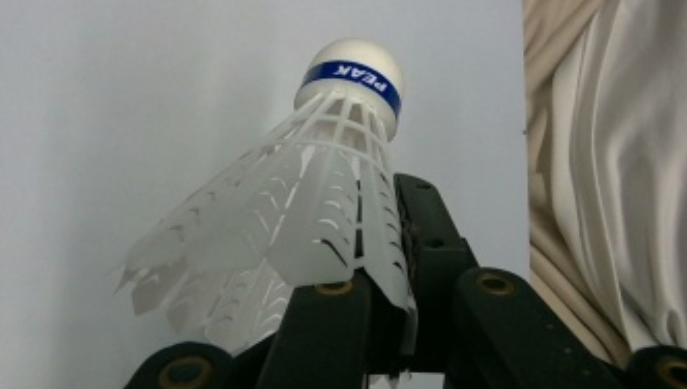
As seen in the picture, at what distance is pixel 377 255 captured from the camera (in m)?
0.085

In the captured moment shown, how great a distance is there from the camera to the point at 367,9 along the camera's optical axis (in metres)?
0.256

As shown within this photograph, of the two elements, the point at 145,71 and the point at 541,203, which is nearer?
the point at 145,71

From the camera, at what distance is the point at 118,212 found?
226mm

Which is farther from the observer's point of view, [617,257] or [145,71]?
[617,257]

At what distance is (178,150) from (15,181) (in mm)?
80

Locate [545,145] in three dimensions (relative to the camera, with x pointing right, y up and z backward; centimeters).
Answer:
(13.6, 3.3, -30.2)

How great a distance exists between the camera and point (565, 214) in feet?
0.947

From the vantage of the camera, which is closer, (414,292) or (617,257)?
(414,292)

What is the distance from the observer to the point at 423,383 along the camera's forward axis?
0.230m

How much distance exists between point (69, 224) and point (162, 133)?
0.064m

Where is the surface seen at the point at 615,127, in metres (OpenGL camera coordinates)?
(0.170, 0.042, -0.278)

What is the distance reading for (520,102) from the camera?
256mm

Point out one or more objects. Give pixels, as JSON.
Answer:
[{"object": "white plastic shuttlecock", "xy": [290, 207]}]

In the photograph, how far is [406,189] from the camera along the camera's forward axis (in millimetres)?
113

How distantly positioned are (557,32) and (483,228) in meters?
0.172

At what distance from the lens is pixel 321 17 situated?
0.829ft

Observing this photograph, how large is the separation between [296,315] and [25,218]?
0.702 feet
